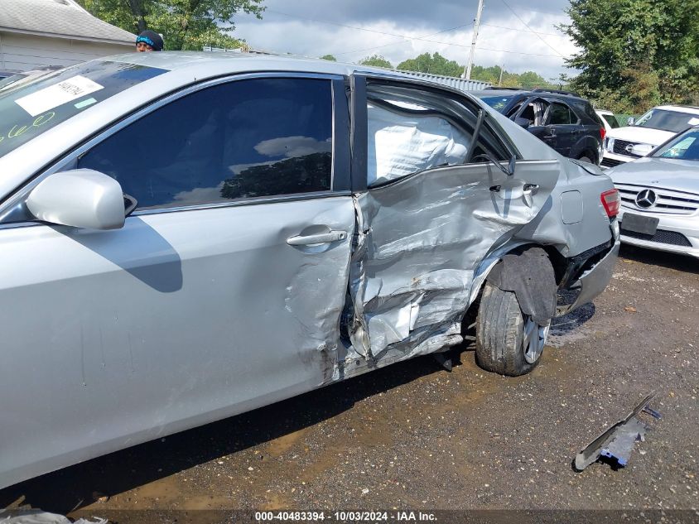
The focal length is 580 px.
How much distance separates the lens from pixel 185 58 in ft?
8.22

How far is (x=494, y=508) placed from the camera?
2603 millimetres

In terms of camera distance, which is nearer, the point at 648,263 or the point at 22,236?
the point at 22,236

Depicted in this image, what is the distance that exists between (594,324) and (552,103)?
23.2 feet

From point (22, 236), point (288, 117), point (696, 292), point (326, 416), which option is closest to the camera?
point (22, 236)

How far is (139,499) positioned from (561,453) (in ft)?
6.84

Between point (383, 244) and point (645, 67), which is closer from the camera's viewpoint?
point (383, 244)

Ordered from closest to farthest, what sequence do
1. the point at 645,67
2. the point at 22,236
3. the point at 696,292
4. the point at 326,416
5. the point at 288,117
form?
the point at 22,236, the point at 288,117, the point at 326,416, the point at 696,292, the point at 645,67

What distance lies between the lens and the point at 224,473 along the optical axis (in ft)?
8.77

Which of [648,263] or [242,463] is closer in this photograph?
[242,463]

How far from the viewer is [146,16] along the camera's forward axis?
21.4 m

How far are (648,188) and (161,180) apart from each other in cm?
605

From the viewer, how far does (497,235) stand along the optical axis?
10.4ft

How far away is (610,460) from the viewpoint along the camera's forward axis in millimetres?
2993

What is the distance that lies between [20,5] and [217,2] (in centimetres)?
760

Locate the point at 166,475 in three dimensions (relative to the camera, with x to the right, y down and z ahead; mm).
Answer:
(-827, 963, 2622)

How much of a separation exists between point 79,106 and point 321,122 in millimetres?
974

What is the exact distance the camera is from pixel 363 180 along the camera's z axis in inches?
103

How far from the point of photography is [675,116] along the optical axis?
42.0 feet

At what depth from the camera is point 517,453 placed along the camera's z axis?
3019 millimetres

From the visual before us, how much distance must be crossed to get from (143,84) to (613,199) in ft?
10.7

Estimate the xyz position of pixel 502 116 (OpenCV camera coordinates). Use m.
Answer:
(0.95, -0.90, 3.59)

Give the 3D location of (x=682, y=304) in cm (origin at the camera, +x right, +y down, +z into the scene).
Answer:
(315, 40, 549)
